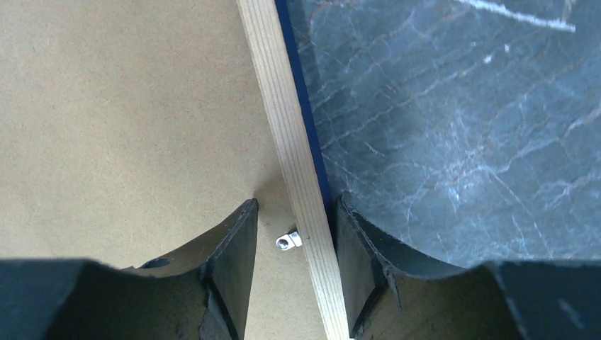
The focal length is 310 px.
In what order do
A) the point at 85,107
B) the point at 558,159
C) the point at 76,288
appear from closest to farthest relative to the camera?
the point at 76,288, the point at 558,159, the point at 85,107

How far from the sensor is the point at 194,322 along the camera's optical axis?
0.197 feet

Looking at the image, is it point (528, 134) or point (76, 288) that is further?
point (528, 134)

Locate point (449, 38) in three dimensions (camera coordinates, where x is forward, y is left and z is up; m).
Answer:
(0.120, -0.060, 0.053)

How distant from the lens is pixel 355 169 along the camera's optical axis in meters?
0.15

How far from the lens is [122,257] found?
19.3 cm

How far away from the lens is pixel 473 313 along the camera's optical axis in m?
0.04

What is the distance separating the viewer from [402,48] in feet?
0.41

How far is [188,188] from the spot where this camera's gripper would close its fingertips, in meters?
0.06

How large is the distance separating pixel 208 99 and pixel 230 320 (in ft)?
0.34

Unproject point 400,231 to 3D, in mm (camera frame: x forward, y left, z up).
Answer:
(150, -50, -30)

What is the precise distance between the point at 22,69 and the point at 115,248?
0.379 ft

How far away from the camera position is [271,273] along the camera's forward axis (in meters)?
0.17

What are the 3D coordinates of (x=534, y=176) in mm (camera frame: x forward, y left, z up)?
(128, -99, -2)

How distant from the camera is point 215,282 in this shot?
0.227 ft

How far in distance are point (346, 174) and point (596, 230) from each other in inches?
4.19

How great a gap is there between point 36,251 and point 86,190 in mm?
78

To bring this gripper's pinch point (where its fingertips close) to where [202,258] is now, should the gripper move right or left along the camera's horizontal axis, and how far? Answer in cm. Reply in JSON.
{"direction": "left", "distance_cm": 2.3}

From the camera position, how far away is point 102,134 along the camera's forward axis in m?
0.17

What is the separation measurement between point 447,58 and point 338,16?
0.05 meters

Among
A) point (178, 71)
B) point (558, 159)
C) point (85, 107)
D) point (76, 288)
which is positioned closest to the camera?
point (76, 288)

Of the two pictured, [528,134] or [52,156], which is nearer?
[528,134]

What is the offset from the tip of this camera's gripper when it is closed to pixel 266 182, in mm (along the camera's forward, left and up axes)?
(5, 15, 11)

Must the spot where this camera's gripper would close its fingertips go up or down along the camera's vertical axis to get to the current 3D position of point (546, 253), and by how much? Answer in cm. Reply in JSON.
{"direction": "down", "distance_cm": 2.0}

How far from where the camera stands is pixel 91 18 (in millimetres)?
151

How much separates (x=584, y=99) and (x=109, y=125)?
8.64 inches
